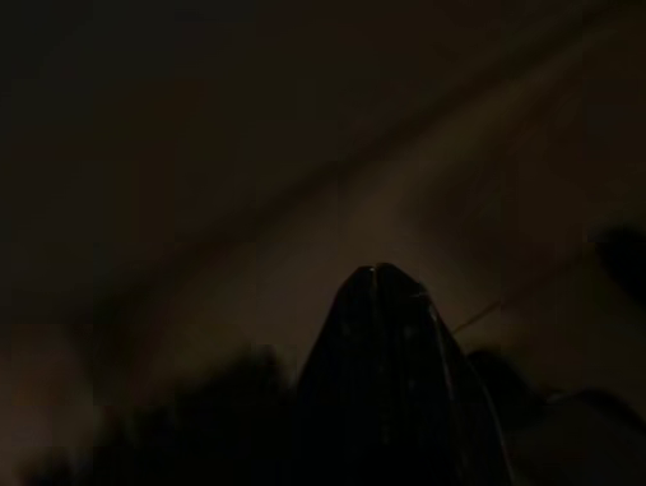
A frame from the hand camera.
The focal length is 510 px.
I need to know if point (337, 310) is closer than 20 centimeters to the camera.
Yes.
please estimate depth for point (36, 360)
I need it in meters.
0.773 meters.
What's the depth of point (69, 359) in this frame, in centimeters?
80.7 centimeters.
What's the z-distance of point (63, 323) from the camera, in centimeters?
82.2 centimeters.
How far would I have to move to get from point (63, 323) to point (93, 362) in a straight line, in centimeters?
7.9 centimeters.
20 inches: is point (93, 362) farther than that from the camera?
Yes.
